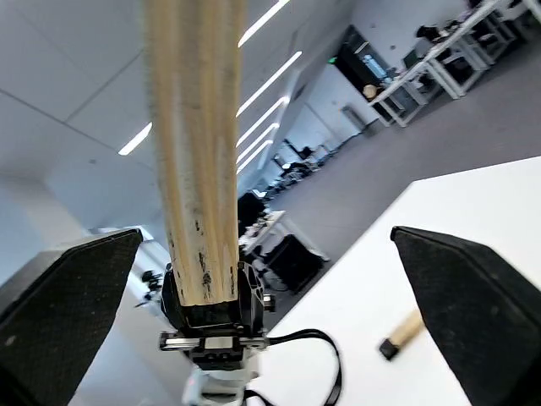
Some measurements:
1. How far is pixel (417,291) from where the picture was taken?
(1) 82 mm
(2) 50 mm
(1)
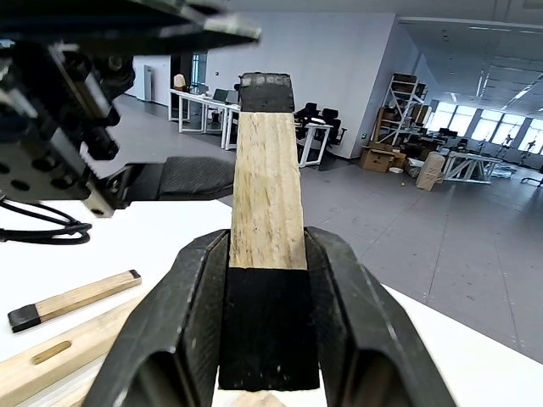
2. How far is pixel (242,326) from where the picture was taken?
(1) 290 mm
(2) 151 mm
(3) 79 mm
(3)
